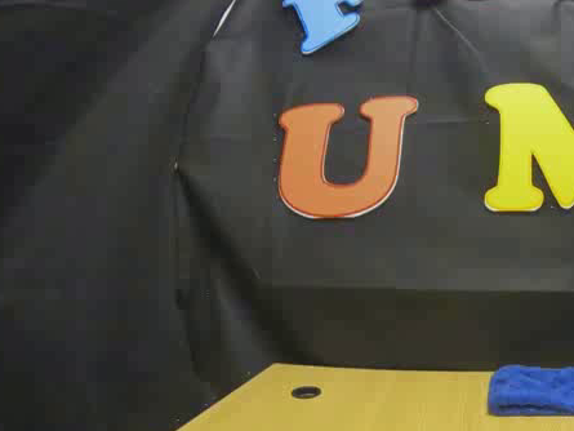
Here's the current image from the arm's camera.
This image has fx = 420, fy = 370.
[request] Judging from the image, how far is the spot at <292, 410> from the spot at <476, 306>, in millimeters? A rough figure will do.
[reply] roughly 385 mm
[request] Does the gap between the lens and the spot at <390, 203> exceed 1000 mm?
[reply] no
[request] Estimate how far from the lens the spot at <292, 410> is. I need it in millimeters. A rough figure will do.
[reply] roughly 572 mm
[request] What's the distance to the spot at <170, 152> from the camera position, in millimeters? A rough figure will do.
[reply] roughly 1011 mm
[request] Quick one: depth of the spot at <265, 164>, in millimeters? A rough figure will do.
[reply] roughly 935 mm
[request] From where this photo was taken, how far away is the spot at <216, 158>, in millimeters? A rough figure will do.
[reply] roughly 983 mm
